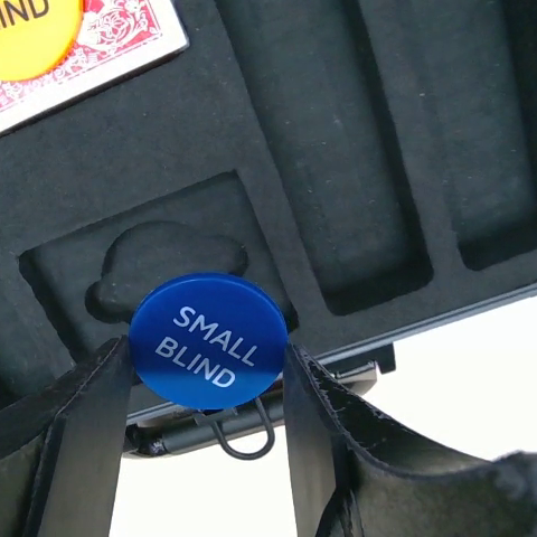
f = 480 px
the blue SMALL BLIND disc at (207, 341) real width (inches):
2
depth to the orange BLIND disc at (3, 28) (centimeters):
15
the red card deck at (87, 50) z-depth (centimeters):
15
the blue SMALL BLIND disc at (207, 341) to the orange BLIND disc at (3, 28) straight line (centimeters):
11
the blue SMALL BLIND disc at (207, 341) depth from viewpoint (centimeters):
14
